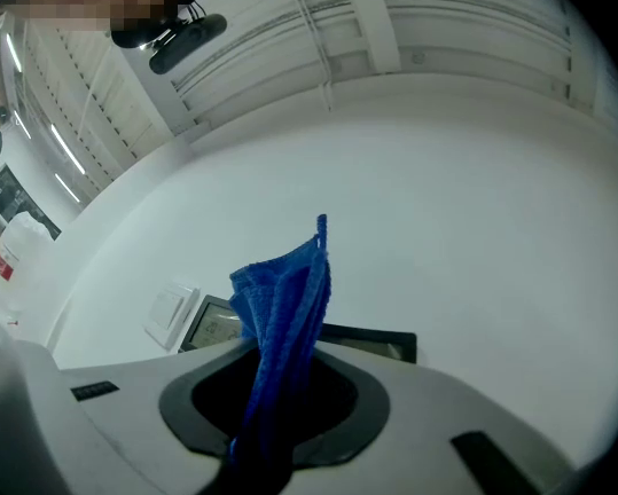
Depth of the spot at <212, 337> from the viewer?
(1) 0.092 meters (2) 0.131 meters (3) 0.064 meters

2

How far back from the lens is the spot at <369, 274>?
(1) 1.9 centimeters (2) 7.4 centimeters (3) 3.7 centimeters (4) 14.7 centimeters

4

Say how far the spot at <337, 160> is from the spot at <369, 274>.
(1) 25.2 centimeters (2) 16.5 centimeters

1

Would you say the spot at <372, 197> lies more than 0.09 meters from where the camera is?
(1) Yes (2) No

1

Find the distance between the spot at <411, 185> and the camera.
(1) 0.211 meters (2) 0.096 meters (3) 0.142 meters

1

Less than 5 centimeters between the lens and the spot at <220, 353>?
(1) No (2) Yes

1

